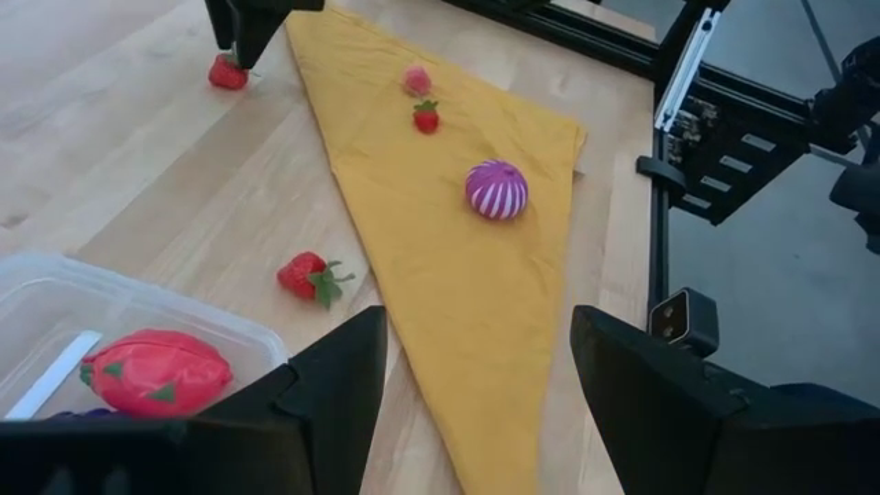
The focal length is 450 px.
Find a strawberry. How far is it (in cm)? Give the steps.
Pixel: (307, 277)
Endpoints: (291, 261), (341, 294)
Apparent size = √((341 − 291)² + (294 − 261)²) = 60 px
Physical size ≈ 4.2 cm
Depth = focal length × physical size ÷ apparent size = 450 × 4.2 ÷ 60 = 31.5 cm
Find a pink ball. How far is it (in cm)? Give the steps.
Pixel: (497, 187)
Endpoints: (466, 189), (527, 189)
Apparent size = 527 − 466 = 61 px
Physical size ≈ 5.2 cm
Depth = focal length × physical size ÷ apparent size = 450 × 5.2 ÷ 61 = 38.4 cm
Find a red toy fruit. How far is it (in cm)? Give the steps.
Pixel: (157, 373)
Endpoints: (80, 373), (231, 373)
Apparent size = 231 − 80 = 151 px
Physical size ≈ 7.7 cm
Depth = focal length × physical size ÷ apparent size = 450 × 7.7 ÷ 151 = 22.9 cm
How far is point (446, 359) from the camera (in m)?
0.310
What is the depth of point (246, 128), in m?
0.406
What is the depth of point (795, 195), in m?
2.002
